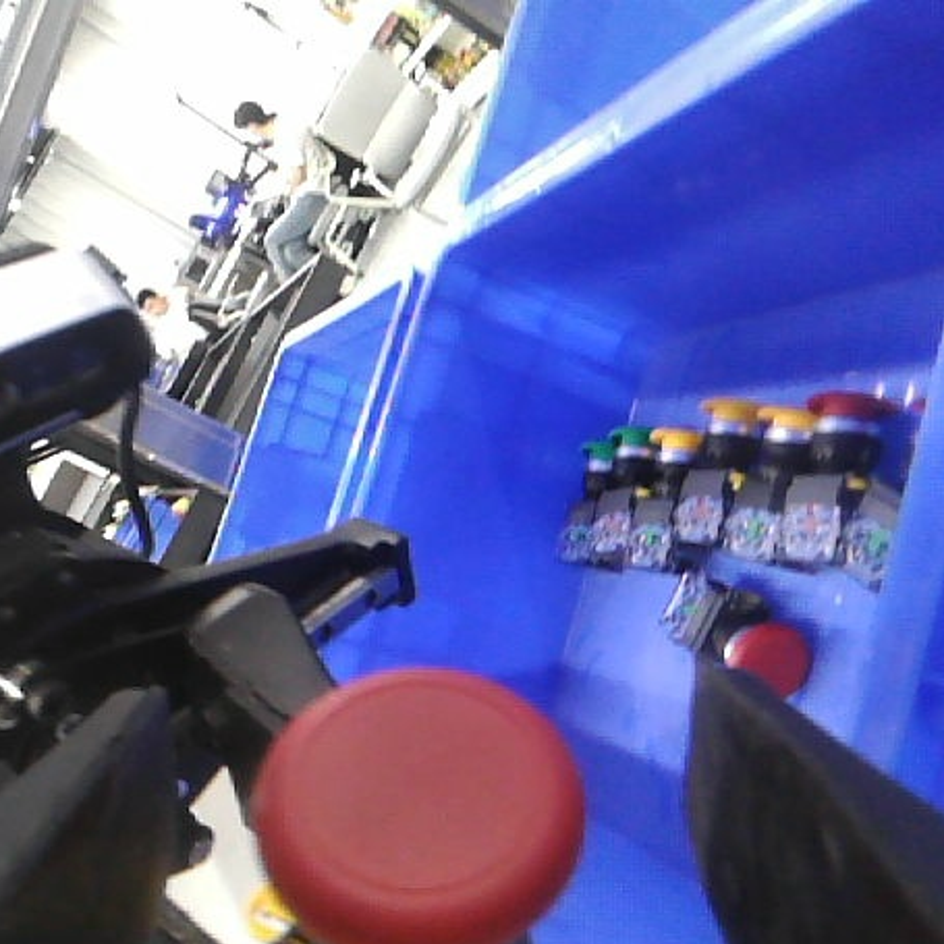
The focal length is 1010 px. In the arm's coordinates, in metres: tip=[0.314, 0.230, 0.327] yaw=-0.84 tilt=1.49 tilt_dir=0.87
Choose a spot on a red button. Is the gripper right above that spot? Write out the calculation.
Red button: at (422, 808)
Where the gripper would land: (428, 753)
Gap right in the image ≈ -0.003 m
Gap up in the image ≈ -0.006 m
Image right, in the arm's axes = (cos(yaw), sin(yaw)) = (cos(-0.84), sin(-0.84)) = (0.667, -0.745)
Image up, in the arm's axes = (-sin(yaw), cos(yaw)) = (0.745, 0.667)
Move = gap right × image right + gap up × image up = -0.003 × (0.667, -0.745) + (-0.006) × (0.745, 0.667) = (-0.006, -0.002) m
Target = tip + move = (0.314, 0.230) + (-0.006, -0.002) = (0.308, 0.228) m
Length of the move = √((-0.006)² + (-0.002)²) = 0.006 m
Lined up (within 0.02 m)? 0.006 < 0.02, so yes
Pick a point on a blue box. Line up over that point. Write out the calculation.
Blue box: at (826, 202)
Where the gripper would land: (428, 753)
Gap right in the image ≈ 0.065 m
Gap up in the image ≈ 0.314 m
Image right, in the arm's axes = (cos(yaw), sin(yaw)) = (cos(-0.84), sin(-0.84)) = (0.667, -0.745)
Image up, in the arm's axes = (-sin(yaw), cos(yaw)) = (0.745, 0.667)
Move = gap right × image right + gap up × image up = 0.065 × (0.667, -0.745) + 0.314 × (0.745, 0.667) = (0.277, 0.161) m
Target = tip + move = (0.314, 0.230) + (0.277, 0.161) = (0.591, 0.391) m
Length of the move = √(0.277² + 0.161²) = 0.320 m
Lined up to begin with (within 0.02 m)? 0.320 ≥ 0.02, so no
